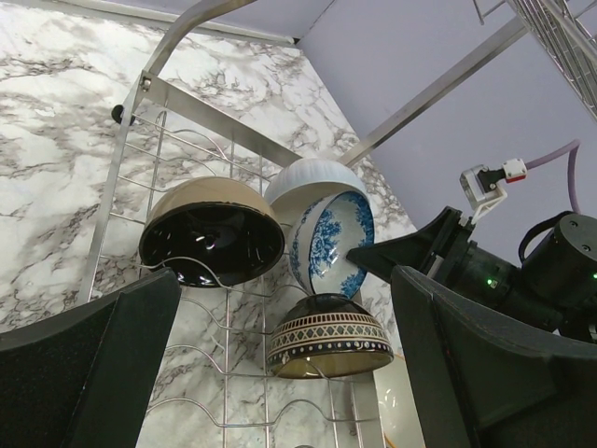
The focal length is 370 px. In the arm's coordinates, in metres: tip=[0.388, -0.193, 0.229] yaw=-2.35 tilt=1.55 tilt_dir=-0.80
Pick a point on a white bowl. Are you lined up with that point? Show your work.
White bowl: at (337, 223)
Going straight down, the gripper lands at: (107, 386)
Error right in the picture ≈ 0.162 m
Error up in the picture ≈ 0.181 m
Picture right, in the arm's axes = (cos(yaw), sin(yaw)) = (cos(-2.35), sin(-2.35)) = (-0.703, -0.711)
Picture up, in the arm's axes = (-sin(yaw), cos(yaw)) = (0.711, -0.703)
Move = error right · picture right + error up · picture up = 0.162 · (-0.703, -0.711) + 0.181 · (0.711, -0.703) = (0.015, -0.242) m
New position = tip + move = (0.388, -0.193) + (0.015, -0.242) = (0.403, -0.435) m
Distance to move = √(0.015² + (-0.242)²) = 0.242 m
Lined up (within 0.02 m)? 0.242 ≥ 0.02, so no
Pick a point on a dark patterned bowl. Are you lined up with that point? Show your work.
Dark patterned bowl: at (328, 335)
Going straight down, the gripper lands at: (107, 386)
Error right in the picture ≈ 0.118 m
Error up in the picture ≈ 0.033 m
Picture right, in the arm's axes = (cos(yaw), sin(yaw)) = (cos(-2.35), sin(-2.35)) = (-0.703, -0.711)
Picture up, in the arm's axes = (-sin(yaw), cos(yaw)) = (0.711, -0.703)
Move = error right · picture right + error up · picture up = 0.118 · (-0.703, -0.711) + 0.033 · (0.711, -0.703) = (-0.059, -0.107) m
New position = tip + move = (0.388, -0.193) + (-0.059, -0.107) = (0.329, -0.300) m
Distance to move = √((-0.059)² + (-0.107)²) = 0.122 m
Lined up (within 0.02 m)? 0.122 ≥ 0.02, so no
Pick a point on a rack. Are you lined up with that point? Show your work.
Rack: at (230, 408)
Going straight down, the gripper lands at: (107, 386)
Error right in the picture ≈ 0.111 m
Error up in the picture ≈ 0.000 m
Picture right, in the arm's axes = (cos(yaw), sin(yaw)) = (cos(-2.35), sin(-2.35)) = (-0.703, -0.711)
Picture up, in the arm's axes = (-sin(yaw), cos(yaw)) = (0.711, -0.703)
Move = error right · picture right + error up · picture up = 0.111 · (-0.703, -0.711) + 0.000 · (0.711, -0.703) = (-0.078, -0.079) m
New position = tip + move = (0.388, -0.193) + (-0.078, -0.079) = (0.310, -0.272) m
Distance to move = √((-0.078)² + (-0.079)²) = 0.111 m
Lined up (within 0.02 m)? 0.111 ≥ 0.02, so no
